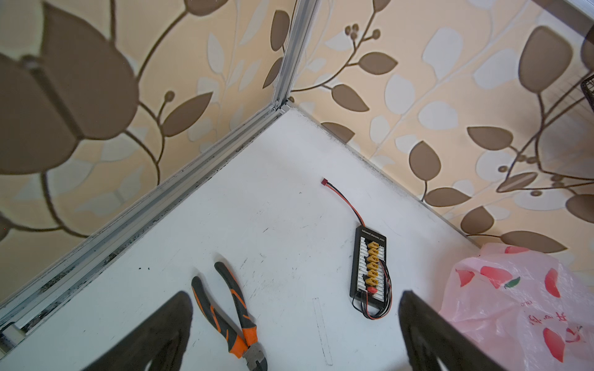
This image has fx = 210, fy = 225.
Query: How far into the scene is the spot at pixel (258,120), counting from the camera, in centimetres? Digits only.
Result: 57.7
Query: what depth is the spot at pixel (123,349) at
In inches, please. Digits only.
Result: 2.5
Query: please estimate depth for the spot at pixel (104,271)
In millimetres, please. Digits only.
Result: 285
